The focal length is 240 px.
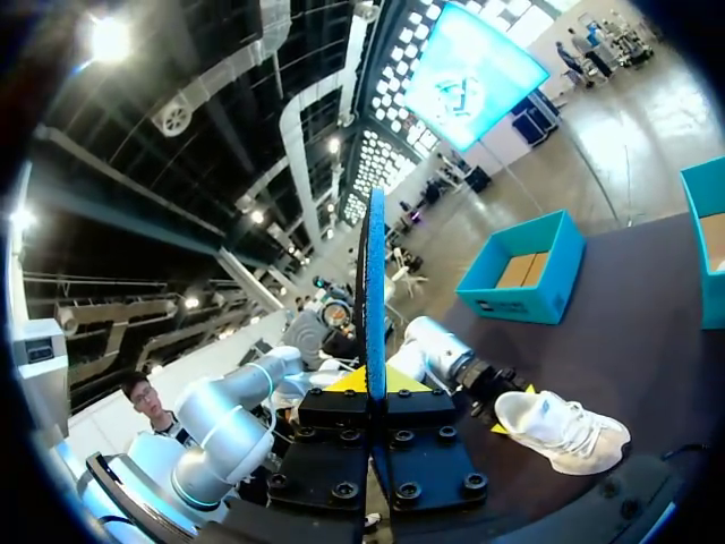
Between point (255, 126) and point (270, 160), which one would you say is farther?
point (270, 160)

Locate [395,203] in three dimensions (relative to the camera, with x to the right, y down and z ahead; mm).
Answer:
(547, -2364, 7223)

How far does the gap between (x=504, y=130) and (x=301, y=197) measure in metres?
6.015

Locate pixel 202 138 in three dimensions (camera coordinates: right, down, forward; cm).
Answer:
(-334.1, -265.5, 300.3)

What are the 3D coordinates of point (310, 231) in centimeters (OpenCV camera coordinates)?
(-214.7, -149.8, 729.4)

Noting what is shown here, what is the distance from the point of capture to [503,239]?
32.03 inches

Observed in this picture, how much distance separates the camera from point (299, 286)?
7054 millimetres

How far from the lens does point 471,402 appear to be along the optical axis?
0.539 m

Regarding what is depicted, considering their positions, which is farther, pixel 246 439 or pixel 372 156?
pixel 372 156

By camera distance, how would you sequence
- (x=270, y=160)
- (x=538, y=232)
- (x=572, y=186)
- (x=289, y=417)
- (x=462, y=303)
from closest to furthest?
(x=538, y=232) → (x=462, y=303) → (x=572, y=186) → (x=289, y=417) → (x=270, y=160)

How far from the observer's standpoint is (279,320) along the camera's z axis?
5.728 m

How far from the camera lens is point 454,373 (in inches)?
19.49

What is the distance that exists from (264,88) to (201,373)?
5515mm

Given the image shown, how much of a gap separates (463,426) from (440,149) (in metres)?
7.255

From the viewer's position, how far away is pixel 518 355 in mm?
528

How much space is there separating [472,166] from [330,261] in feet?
16.144

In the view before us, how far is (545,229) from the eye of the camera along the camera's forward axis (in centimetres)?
61.6

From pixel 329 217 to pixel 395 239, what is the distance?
2.319m

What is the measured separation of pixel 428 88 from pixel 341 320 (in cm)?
296.3

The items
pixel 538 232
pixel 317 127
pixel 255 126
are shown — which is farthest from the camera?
pixel 317 127

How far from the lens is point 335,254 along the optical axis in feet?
23.365

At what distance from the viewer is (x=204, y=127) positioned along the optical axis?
2.826 meters

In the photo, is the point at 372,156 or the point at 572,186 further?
the point at 372,156
